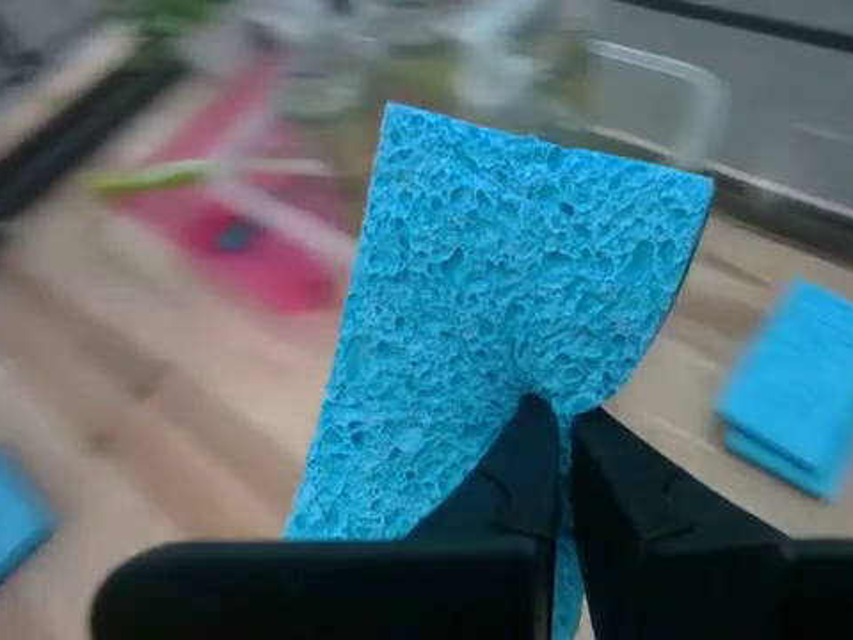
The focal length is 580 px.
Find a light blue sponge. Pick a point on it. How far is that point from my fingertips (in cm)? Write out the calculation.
Where the fingertips would meet: pixel (559, 423), depth ≈ 10.9 cm
Light blue sponge: pixel (526, 246), depth ≈ 10.5 cm
Ahead = object depth − fingertip depth = 10.5 − 10.9 = -0.4 cm
Right of the fingertips ≈ -0.6 cm
Down from the fingertips ≈ -3.3 cm
Distance = √(ahead² + right² + down²) = √((-0.4)² + (-0.6)² + (-3.3)²) = 3.4 cm
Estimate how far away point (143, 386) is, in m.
0.441
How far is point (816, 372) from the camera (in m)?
0.344
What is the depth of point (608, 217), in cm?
10.1
